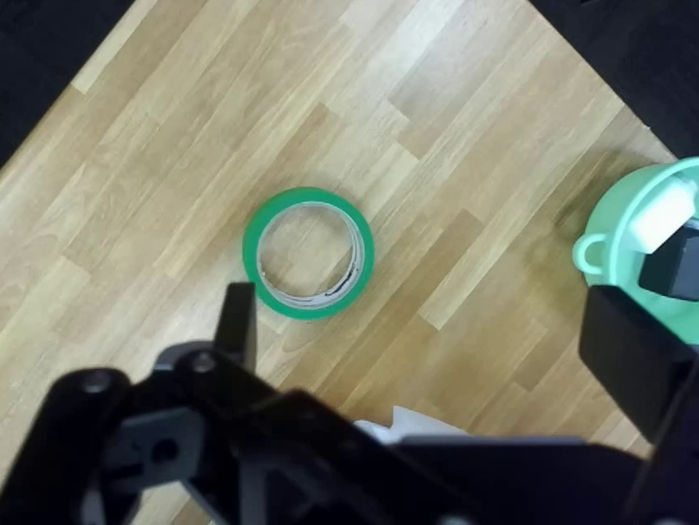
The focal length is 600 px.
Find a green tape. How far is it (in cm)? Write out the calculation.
Position in the image: (305, 308)
Edge pixels: (308, 187), (308, 319)
Size in pixels = 319 − 187 = 132 px
Real size ≈ 10.0 cm
Depth = focal length × real size ÷ size in pixels = 600 × 10.0 ÷ 132 = 45.5 cm
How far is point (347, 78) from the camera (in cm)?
45.7
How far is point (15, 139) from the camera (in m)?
1.114
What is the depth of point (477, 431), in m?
0.532
